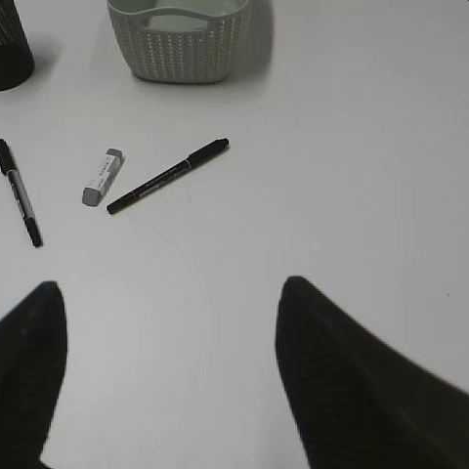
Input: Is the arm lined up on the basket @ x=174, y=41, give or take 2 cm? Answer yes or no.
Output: no
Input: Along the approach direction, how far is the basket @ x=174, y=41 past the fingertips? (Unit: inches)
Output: ~15.9 in
